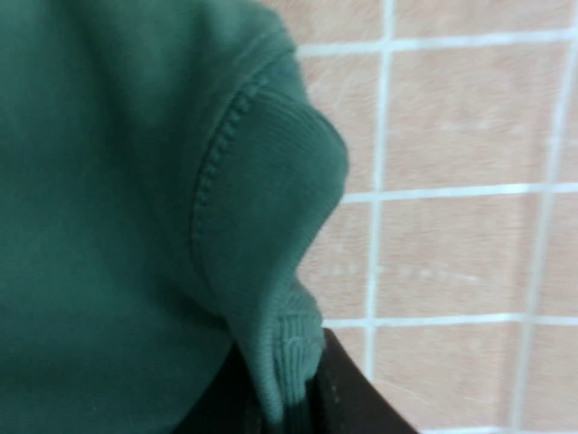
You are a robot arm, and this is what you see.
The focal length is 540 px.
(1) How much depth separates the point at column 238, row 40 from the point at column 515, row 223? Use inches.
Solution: 1.1
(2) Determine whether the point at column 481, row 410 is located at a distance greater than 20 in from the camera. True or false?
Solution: False.
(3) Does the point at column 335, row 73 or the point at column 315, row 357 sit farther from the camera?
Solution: point at column 335, row 73
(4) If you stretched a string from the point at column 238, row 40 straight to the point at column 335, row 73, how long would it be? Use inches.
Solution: 1.1
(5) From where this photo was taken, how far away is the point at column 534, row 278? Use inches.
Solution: 6.9
